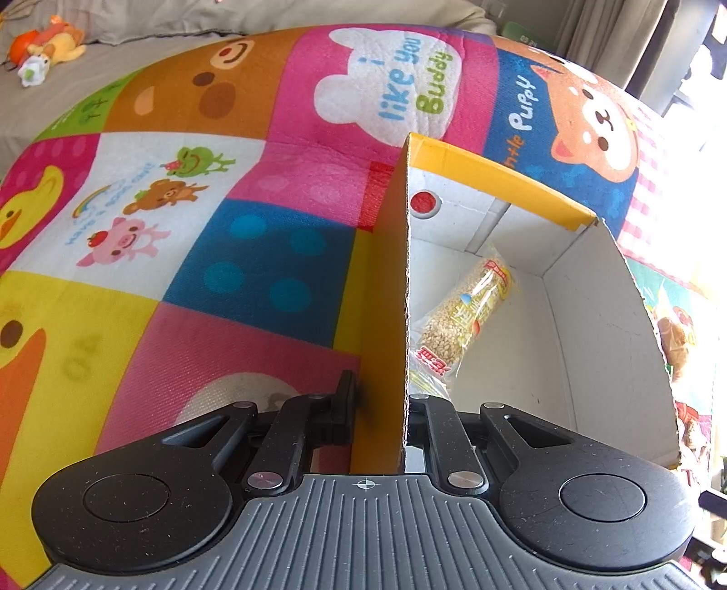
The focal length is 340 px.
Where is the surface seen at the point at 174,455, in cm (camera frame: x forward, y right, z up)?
(6.2, -4.4, -3.5)

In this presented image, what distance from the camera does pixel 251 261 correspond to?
19.2 cm

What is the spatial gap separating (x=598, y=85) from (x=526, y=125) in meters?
0.173

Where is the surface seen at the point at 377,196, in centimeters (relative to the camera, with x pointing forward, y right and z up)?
(26.0, 0.8, 8.2)

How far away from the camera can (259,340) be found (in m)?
0.165

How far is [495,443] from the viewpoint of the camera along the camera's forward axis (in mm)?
77

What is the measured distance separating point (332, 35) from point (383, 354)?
12.52 inches

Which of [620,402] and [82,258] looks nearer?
[620,402]

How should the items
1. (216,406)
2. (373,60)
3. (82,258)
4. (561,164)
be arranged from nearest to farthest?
(216,406), (82,258), (373,60), (561,164)

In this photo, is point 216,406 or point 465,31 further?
point 465,31

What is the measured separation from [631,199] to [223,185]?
1.400 ft

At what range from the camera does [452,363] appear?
0.173 m

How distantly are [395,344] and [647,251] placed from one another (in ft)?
1.367

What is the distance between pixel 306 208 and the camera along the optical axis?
230mm

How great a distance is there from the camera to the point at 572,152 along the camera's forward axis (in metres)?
0.281

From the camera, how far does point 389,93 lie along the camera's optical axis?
10.45 inches

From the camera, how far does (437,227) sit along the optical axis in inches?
9.17
